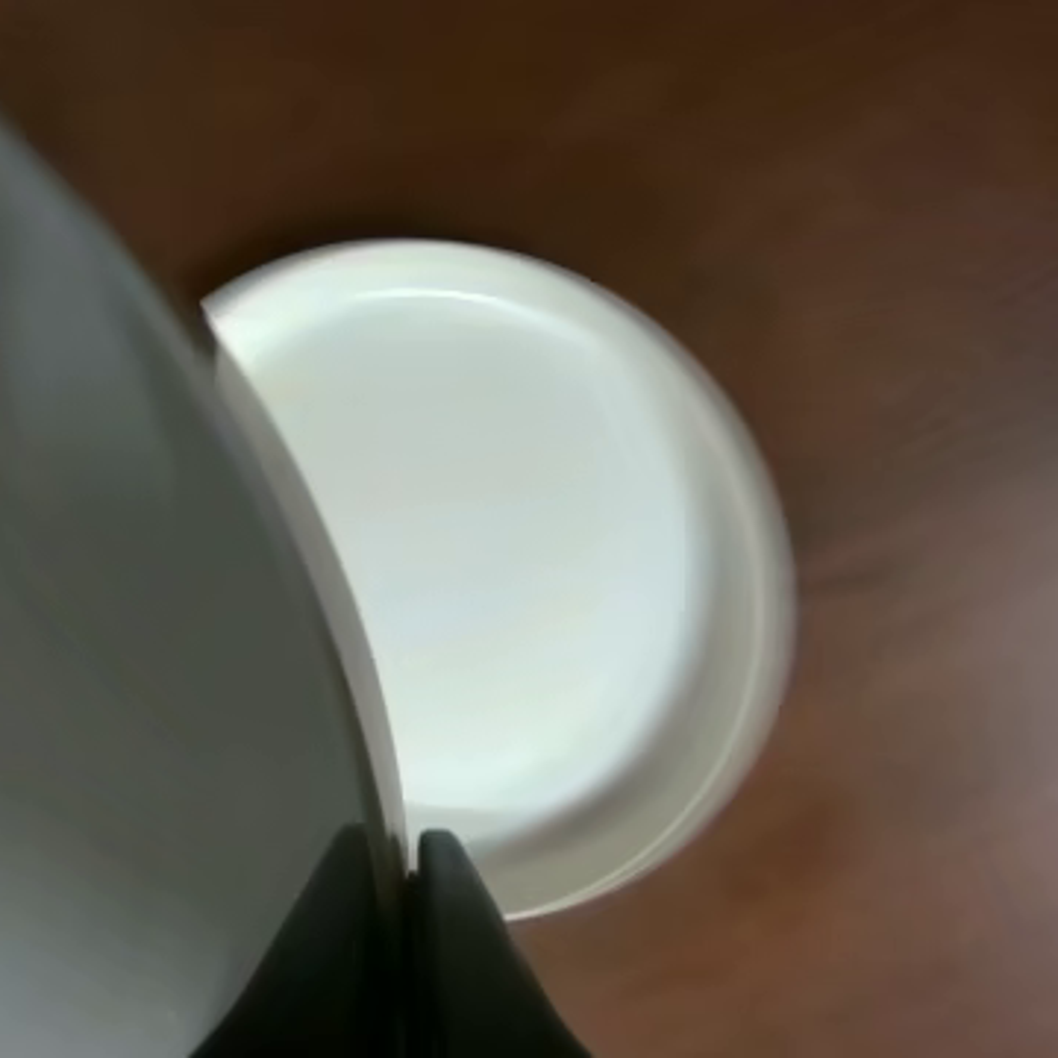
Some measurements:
Q1. Does the white plate at 524,559 stretch wider than 30 centimetres? Reply YES or NO.
A1. NO

Q2. how long the white plate at 524,559 is?
A2. 18.5 centimetres

Q3. Estimate the camera's range to the white plate at 524,559.
A3. 26.4 centimetres

